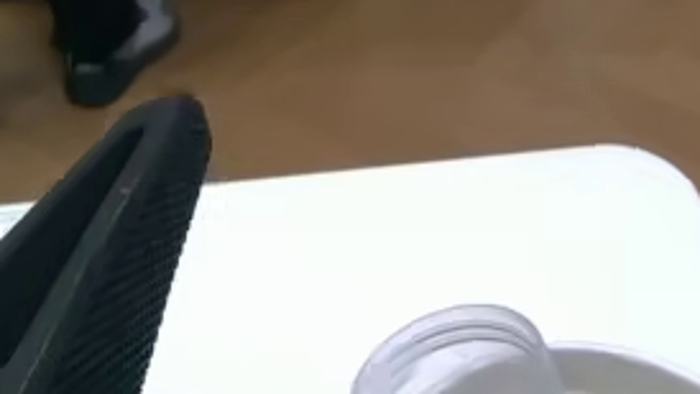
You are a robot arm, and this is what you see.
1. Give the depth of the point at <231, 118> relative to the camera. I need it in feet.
4.5
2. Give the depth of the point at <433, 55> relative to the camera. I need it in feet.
4.9
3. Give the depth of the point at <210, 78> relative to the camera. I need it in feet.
4.7
